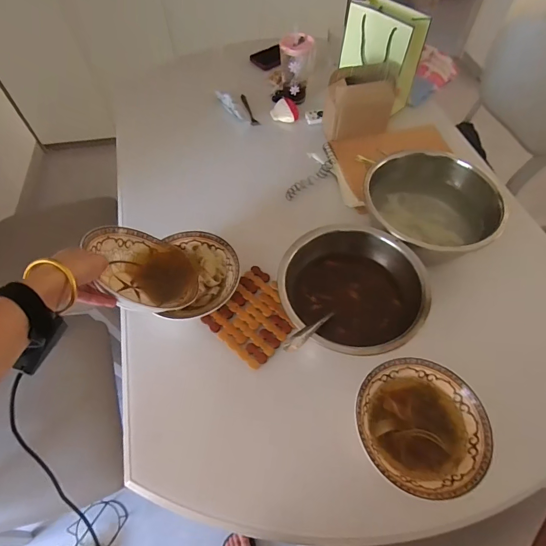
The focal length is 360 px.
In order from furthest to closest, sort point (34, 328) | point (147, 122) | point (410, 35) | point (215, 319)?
point (147, 122)
point (410, 35)
point (215, 319)
point (34, 328)

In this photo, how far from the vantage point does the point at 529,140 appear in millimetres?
1077

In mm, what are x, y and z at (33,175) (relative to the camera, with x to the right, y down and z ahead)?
(-1296, -525, 1940)

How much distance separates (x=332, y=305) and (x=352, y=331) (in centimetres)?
5.5

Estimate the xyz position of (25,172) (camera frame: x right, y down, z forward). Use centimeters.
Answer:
(-130.1, -53.0, 189.1)

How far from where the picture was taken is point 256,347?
0.604 meters

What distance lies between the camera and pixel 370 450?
472 millimetres

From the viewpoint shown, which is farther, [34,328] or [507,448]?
[507,448]

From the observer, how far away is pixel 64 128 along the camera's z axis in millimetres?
1985

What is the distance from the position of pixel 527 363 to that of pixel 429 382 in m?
0.303

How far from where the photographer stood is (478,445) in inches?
19.04

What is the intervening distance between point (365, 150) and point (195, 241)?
499 mm

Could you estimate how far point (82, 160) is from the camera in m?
2.101

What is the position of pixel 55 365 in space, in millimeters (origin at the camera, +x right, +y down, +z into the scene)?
(-497, 211, 823)

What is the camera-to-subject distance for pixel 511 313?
742mm

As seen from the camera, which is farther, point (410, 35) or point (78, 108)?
point (78, 108)

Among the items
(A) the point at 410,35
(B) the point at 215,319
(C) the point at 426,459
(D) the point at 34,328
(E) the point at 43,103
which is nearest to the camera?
(D) the point at 34,328

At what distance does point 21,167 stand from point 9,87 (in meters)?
0.382

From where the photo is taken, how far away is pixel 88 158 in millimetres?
2119

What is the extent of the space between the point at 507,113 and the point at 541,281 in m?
0.703

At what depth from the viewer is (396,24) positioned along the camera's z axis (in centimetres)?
80.2

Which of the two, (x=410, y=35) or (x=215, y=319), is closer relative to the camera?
(x=215, y=319)

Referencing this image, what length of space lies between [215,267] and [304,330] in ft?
0.735
